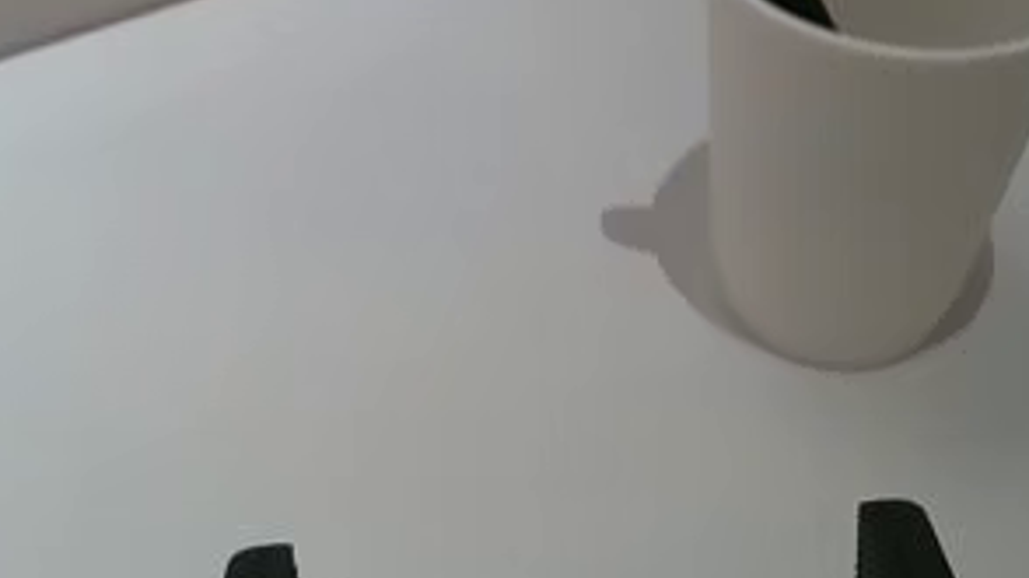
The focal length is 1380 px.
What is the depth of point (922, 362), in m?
0.343
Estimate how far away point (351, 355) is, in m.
0.340
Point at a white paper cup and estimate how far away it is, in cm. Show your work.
Position in the image: (873, 138)
Endpoints: (707, 12), (1015, 162)
Apparent span = sqrt((1015 - 707)^2 + (162 - 12)^2) = 343 px
Actual span: about 7.2 cm
Distance = focal length * actual span / apparent span = 1380 * 7.2 / 343 = 29.0 cm
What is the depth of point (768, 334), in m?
0.340
